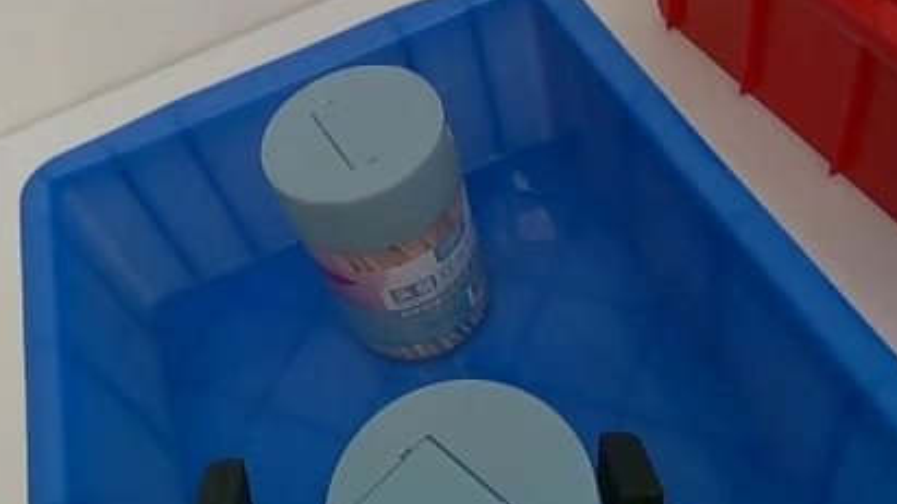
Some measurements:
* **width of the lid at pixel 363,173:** 4.3 cm
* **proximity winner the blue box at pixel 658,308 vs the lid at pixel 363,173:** the lid
